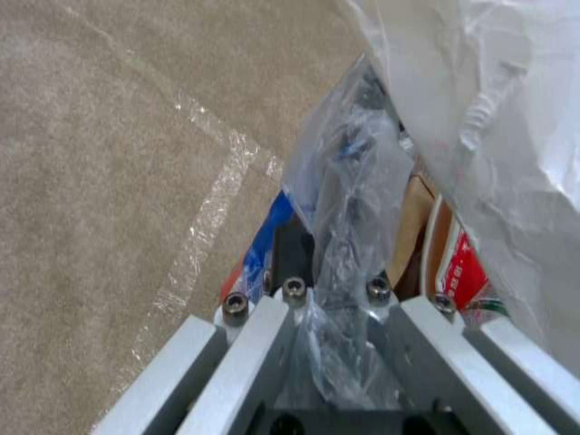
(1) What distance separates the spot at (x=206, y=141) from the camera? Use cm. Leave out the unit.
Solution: 56.5
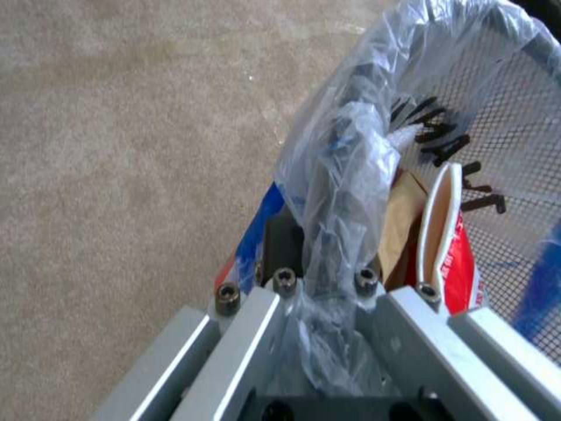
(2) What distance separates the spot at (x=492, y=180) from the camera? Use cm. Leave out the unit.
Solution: 18.4
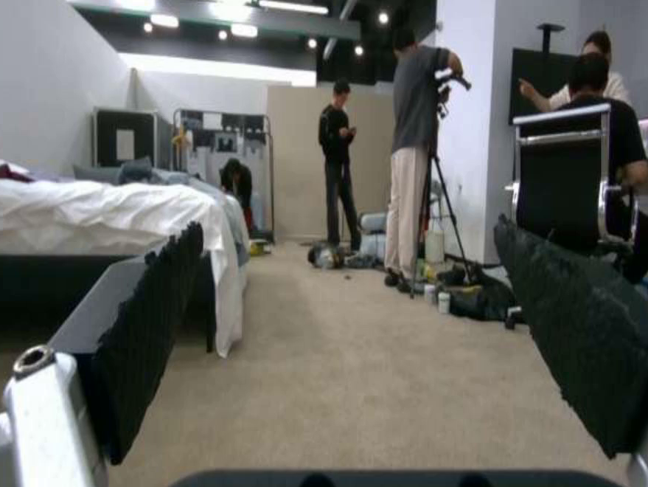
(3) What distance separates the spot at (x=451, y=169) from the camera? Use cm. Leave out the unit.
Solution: 446.1
